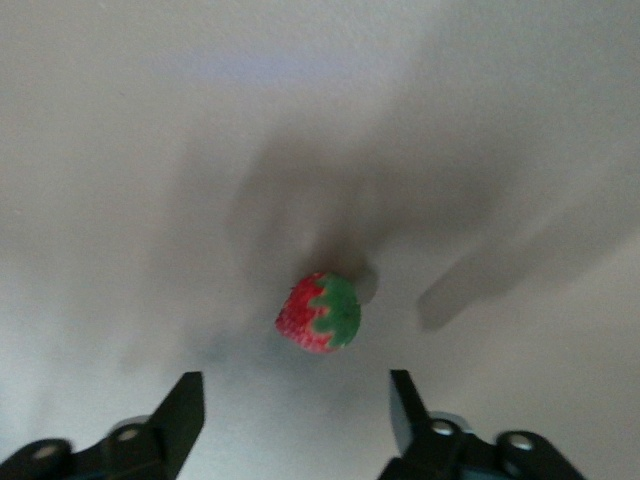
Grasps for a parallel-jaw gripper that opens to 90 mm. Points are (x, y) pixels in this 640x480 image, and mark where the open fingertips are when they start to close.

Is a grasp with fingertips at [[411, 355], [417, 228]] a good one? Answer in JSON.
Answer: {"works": false, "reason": "misses"}

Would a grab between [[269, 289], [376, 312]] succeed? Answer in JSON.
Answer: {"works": true}

